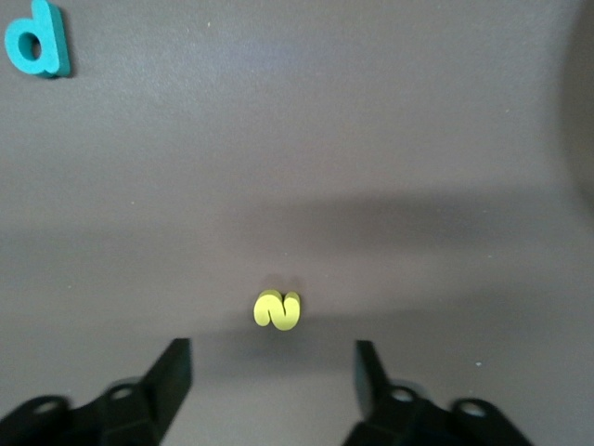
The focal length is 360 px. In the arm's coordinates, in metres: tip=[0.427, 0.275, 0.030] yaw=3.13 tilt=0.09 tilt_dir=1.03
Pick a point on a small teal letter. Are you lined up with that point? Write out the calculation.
Small teal letter: at (44, 28)
Going straight down, the gripper lands at: (281, 323)
Error right in the image: about -0.107 m
Error up in the image: about 0.150 m
Image right, in the arm's axes = (cos(yaw), sin(yaw)) = (cos(3.13), sin(3.13)) = (-1.000, 0.012)
Image up, in the arm's axes = (-sin(yaw), cos(yaw)) = (-0.012, -1.000)
Move = error right * image right + error up * image up = -0.107 * (-1.000, 0.012) + 0.150 * (-0.012, -1.000) = (0.105, -0.151) m
Goal = tip + move = (0.427, 0.275) + (0.105, -0.151) = (0.532, 0.124) m
Distance to move = sqrt(0.105^2 + (-0.151)^2) = 0.184 m
Lined up (within 0.02 m)? 0.184 >= 0.02, so no
